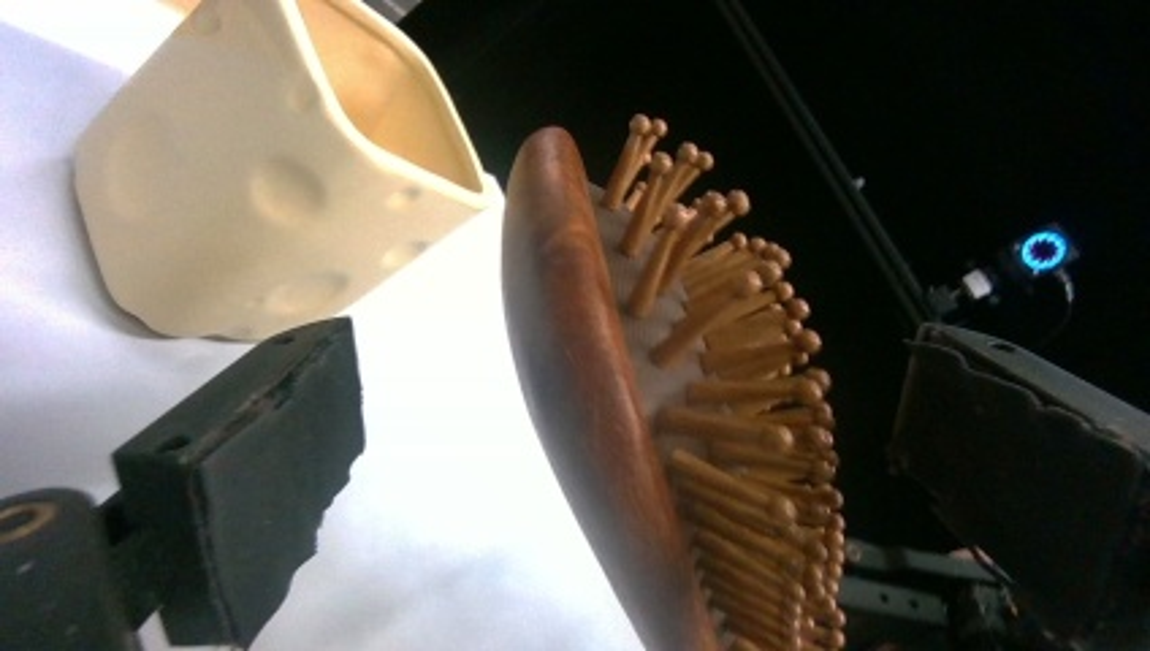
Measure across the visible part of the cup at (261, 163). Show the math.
True size ≈ 13.6 cm
Opposite edges: (103, 276), (419, 51)
Size in pixels = √((419 − 103)² + (276 − 51)²) = 388 px
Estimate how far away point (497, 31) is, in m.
1.389
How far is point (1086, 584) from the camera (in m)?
0.068
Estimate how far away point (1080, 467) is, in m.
0.068
